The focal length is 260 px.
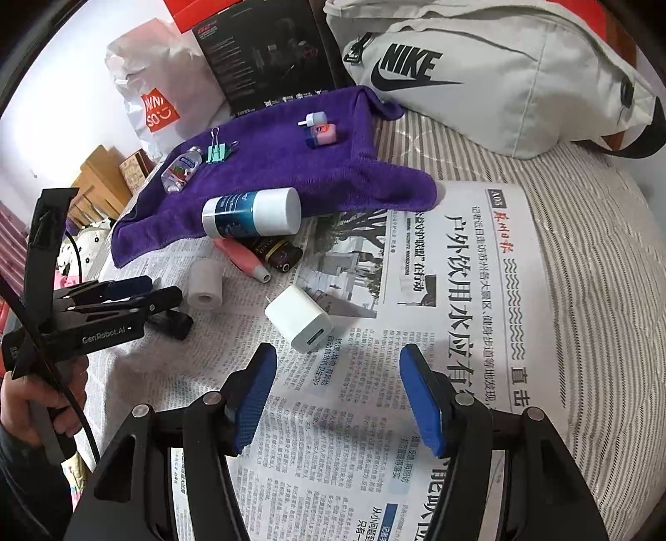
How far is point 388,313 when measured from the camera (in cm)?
15.2

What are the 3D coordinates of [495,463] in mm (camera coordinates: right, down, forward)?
(82, 94, 89)

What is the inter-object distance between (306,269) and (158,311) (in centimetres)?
12.6

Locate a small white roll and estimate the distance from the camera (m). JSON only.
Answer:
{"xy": [205, 285], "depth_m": 0.170}

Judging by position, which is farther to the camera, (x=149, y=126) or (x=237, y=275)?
(x=149, y=126)

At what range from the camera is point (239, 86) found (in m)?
0.332

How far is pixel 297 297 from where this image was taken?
144mm

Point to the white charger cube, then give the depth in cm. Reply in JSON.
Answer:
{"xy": [299, 318], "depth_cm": 13.7}

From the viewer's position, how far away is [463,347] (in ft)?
0.422

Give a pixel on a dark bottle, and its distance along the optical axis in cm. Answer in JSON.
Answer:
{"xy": [277, 252], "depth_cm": 18.5}

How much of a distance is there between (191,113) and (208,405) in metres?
0.493

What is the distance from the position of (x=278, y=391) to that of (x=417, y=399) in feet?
0.266

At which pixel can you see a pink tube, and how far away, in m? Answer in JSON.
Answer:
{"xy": [241, 258], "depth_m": 0.191}

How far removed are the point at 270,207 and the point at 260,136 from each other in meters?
0.226

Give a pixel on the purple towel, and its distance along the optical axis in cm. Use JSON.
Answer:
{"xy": [274, 167], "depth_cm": 25.8}

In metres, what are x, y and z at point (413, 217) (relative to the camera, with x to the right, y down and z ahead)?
(0.056, -0.049, 0.181)

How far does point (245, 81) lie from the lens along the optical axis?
0.324 meters

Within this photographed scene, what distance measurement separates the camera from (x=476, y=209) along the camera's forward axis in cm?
16.5

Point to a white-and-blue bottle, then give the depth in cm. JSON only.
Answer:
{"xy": [252, 212], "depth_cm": 17.0}

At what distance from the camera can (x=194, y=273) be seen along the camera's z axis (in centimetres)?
17.5

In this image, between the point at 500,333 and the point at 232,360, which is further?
the point at 232,360

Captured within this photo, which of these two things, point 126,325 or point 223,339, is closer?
point 126,325

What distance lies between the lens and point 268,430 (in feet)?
0.403
